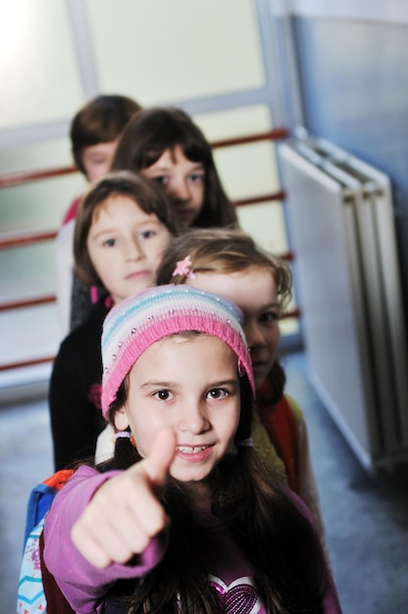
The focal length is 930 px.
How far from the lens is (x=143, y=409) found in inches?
41.3

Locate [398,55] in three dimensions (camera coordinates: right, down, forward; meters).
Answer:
(0.52, -0.68, 2.49)

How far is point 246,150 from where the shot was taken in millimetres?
4199

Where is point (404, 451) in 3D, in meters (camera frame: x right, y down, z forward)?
(0.66, 0.48, 3.06)

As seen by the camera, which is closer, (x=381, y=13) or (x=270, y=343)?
(x=270, y=343)

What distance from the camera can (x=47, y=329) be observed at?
4418 mm

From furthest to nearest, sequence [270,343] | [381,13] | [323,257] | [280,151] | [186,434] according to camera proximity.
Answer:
1. [280,151]
2. [323,257]
3. [381,13]
4. [270,343]
5. [186,434]

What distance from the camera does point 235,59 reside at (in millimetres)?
4098

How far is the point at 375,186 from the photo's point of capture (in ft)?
9.05

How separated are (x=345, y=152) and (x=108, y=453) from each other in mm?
2249

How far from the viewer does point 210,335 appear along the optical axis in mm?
1061

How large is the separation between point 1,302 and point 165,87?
120cm

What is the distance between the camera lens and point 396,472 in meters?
3.05

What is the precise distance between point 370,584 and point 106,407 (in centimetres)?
161

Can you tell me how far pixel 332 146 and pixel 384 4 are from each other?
1.00m

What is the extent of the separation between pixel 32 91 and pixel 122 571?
11.6 feet

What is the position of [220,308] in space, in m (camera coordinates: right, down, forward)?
(0.02, 0.00, 1.09)

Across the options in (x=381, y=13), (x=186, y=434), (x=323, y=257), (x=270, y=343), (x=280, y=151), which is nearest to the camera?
(x=186, y=434)

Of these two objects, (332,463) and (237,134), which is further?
(237,134)

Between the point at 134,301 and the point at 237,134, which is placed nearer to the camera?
the point at 134,301

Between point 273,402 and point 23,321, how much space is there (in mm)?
3042

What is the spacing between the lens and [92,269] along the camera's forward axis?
1.89m

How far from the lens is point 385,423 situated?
2.97 metres
